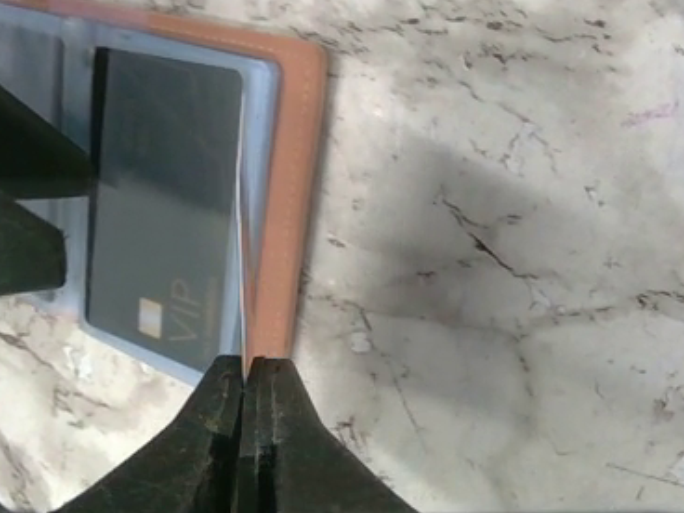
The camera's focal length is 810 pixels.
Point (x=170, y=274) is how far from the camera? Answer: 228 mm or so.
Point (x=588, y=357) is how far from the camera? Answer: 184 mm or so.
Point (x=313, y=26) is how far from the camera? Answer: 201 mm or so.
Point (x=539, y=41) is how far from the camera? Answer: 175 mm or so.
